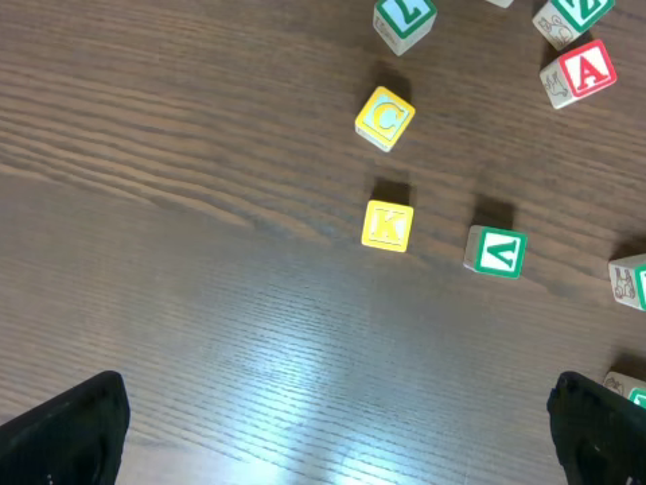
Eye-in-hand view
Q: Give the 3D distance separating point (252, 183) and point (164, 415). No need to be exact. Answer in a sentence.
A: I get 19 centimetres.
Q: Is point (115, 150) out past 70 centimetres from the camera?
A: nope
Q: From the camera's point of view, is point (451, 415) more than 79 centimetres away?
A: nope
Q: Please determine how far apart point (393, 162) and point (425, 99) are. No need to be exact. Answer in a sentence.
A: It comes to 5 centimetres.
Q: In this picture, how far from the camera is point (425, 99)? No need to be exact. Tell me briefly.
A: 31 centimetres.
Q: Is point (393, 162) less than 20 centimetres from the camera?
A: nope
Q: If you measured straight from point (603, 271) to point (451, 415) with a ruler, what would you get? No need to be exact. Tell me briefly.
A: About 15 centimetres apart.
